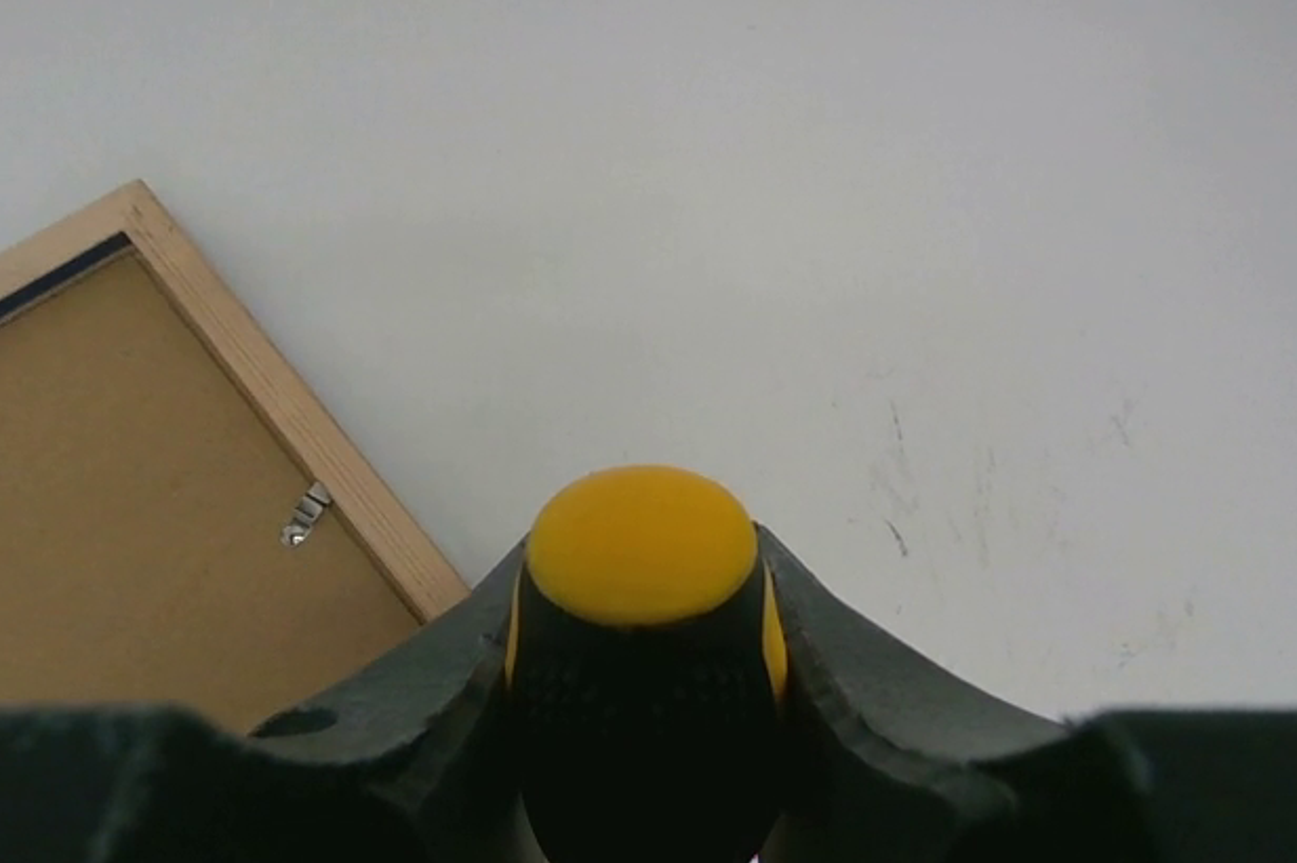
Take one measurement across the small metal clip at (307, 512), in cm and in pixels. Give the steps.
True span ≈ 2.1 cm
Edge pixels: (286, 546), (324, 487)
Span in pixels = √((324 − 286)² + (546 − 487)²) = 70 px
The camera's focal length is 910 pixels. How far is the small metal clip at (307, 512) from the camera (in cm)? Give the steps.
Depth = focal length × true span ÷ span in pixels = 910 × 2.1 ÷ 70 = 27.3 cm
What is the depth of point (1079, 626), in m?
0.308
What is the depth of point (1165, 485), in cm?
33.1
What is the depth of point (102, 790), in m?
0.032
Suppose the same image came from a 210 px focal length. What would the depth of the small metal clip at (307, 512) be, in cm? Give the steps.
Depth = focal length × true span ÷ span in pixels = 210 × 2.1 ÷ 70 = 6.3 cm
